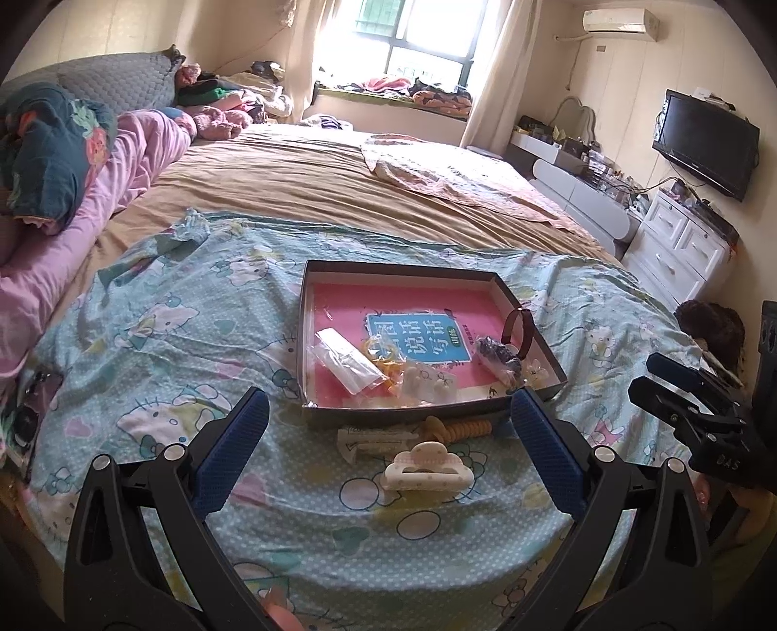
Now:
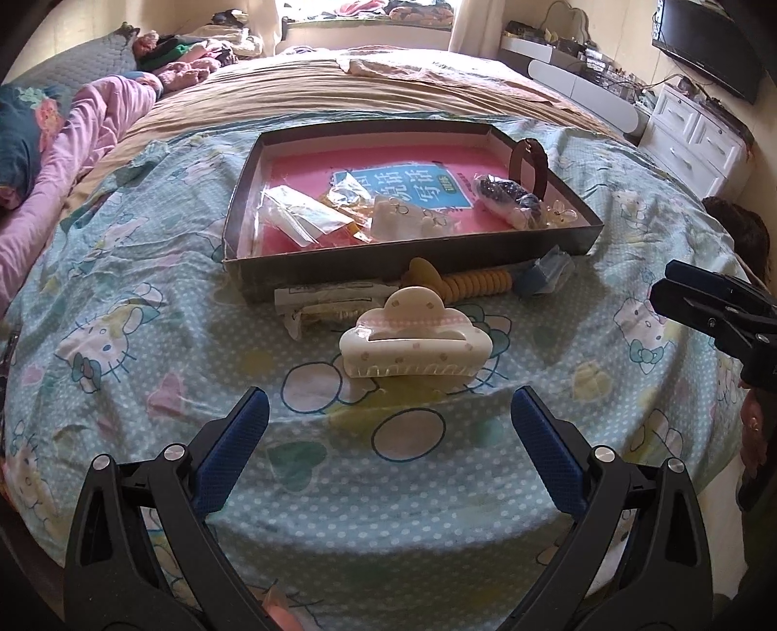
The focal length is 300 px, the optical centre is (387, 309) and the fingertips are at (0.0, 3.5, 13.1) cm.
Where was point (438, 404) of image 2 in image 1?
[437, 508]
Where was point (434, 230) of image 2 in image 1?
[443, 390]
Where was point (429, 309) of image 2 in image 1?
[438, 454]
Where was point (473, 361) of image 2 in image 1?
[461, 485]
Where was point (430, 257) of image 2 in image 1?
[439, 415]
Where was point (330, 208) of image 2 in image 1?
[370, 362]
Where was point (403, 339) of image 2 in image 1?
[422, 472]
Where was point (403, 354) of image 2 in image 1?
[421, 481]
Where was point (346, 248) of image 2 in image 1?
[387, 408]
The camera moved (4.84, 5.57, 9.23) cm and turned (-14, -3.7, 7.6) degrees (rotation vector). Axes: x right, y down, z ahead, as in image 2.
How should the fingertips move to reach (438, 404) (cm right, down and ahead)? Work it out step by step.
Match in image 1: (437, 508)
Lens distortion: too large to triangulate
Depth ≈ 14.4 cm
Right of the camera ≈ 2.6 cm
Down from the camera ≈ 4.8 cm
Offset = (right, down, depth) − fingertips = (2.6, 4.8, 14.4) − (0.0, 3.5, 13.1) = (2.6, 1.3, 1.3) cm
If I closed now, would that point be between the fingertips? maybe
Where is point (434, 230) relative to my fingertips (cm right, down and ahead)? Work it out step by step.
Match in image 1: (443, 390)
Lens distortion: too large to triangulate
Depth ≈ 20.7 cm
Right of the camera ≈ 3.4 cm
Down from the camera ≈ -5.6 cm
Offset = (right, down, depth) − fingertips = (3.4, -5.6, 20.7) − (0.0, 3.5, 13.1) = (3.4, -9.1, 7.6) cm
If I closed now, would that point be between the fingertips? no
